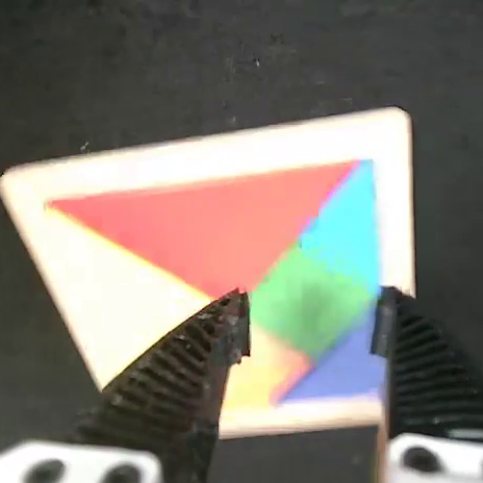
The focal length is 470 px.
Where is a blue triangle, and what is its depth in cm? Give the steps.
Location: (341, 238)
Edge pixels: (306, 229), (376, 224)
Apparent span = √((376 - 306)² + (229 - 224)²) = 70 px
True span ≈ 2.4 cm
Depth = focal length · true span / apparent span = 470 · 2.4 / 70 = 16.1 cm
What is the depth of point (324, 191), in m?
0.16
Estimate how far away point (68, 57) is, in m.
0.14
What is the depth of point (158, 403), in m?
0.09
